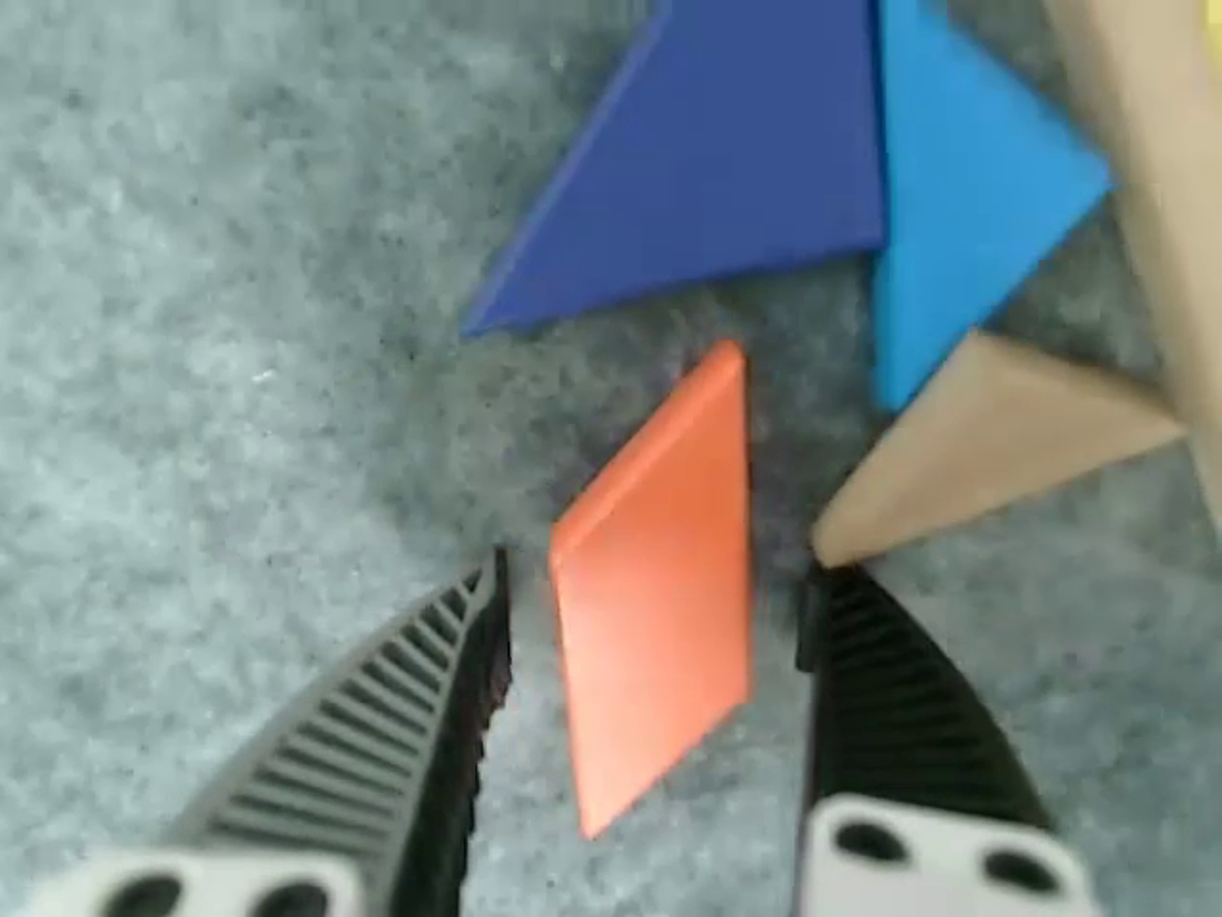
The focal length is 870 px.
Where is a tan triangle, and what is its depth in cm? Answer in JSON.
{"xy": [1012, 421], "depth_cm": 9.4}
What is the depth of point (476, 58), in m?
0.086
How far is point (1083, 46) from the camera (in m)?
0.086
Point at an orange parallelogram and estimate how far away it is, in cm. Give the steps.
Pixel: (652, 553)
Edge pixels: (557, 591), (749, 587)
Span in pixels = √((749 − 557)² + (591 − 587)²) = 192 px
True span ≈ 2.4 cm
Depth = focal length × true span / span in pixels = 870 × 2.4 / 192 = 10.9 cm
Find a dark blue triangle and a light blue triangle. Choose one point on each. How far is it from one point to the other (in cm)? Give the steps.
Dark blue triangle: at (722, 161), depth ≈ 8.3 cm
Light blue triangle: at (990, 176), depth ≈ 8.6 cm
Gap in the image plane ≈ 2.7 cm
Depth gap = 8.6 − 8.3 = 0.3 cm
Straight-line distance = √(gap in the image plane² + depth gap²) = √(2.7² + 0.3²) = 2.7 cm
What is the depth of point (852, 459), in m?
0.106
